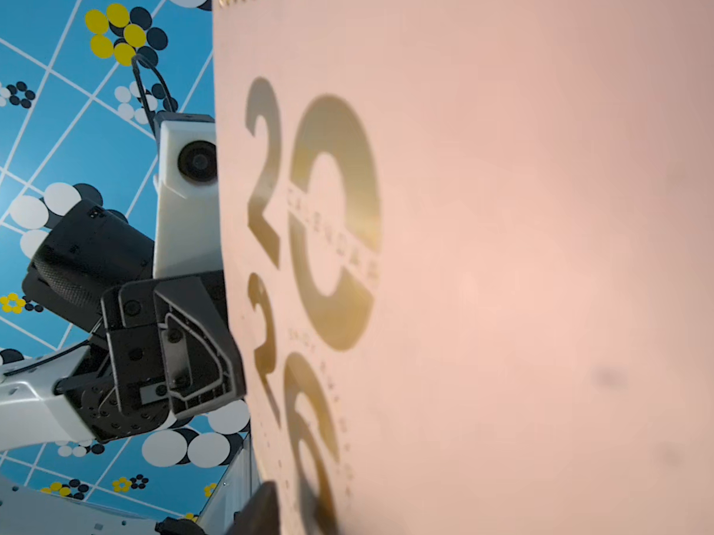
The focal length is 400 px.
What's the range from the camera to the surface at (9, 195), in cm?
The estimated depth of the surface at (9, 195) from the camera is 60 centimeters.
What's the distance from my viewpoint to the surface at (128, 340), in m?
Seen from the camera, the surface at (128, 340) lies at a depth of 0.20 meters.
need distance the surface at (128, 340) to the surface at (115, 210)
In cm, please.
In the real scene, the surface at (128, 340) and the surface at (115, 210) are separated by 52 centimeters, point to point.
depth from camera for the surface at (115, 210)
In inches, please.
The surface at (115, 210) is at a depth of 25 inches.
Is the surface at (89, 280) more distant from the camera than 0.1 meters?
Yep.
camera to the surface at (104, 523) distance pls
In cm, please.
The surface at (104, 523) appears at a camera distance of 44 centimeters.
